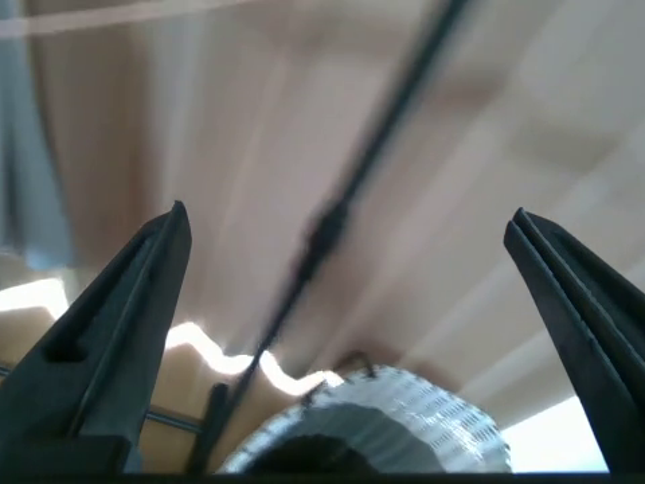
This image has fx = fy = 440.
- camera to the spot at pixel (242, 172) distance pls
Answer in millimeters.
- 627 mm
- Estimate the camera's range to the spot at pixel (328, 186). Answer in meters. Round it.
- 0.63 m
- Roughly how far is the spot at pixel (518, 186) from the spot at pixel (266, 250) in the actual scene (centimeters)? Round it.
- 40 cm
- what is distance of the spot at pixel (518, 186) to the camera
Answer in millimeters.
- 616 mm
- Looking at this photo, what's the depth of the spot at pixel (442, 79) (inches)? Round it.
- 21 in
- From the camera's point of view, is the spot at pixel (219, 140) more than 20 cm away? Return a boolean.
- true
